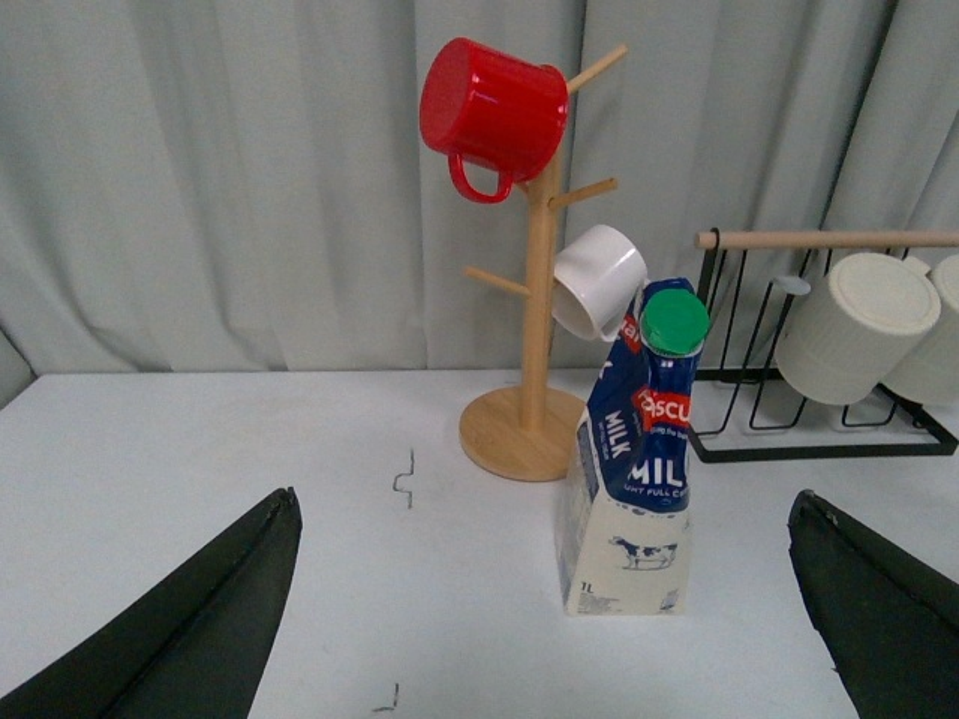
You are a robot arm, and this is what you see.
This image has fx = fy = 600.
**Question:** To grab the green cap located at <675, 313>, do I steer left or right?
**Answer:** Right

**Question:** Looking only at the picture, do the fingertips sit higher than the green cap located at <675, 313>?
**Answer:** Nope

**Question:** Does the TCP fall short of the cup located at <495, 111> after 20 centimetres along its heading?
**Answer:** Yep

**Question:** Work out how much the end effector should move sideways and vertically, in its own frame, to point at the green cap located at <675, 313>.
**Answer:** 3.2 inches right, 1.8 inches down

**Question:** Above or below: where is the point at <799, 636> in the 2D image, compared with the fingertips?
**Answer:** Below

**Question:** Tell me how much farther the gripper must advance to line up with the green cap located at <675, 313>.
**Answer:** Roughly 6.8 inches

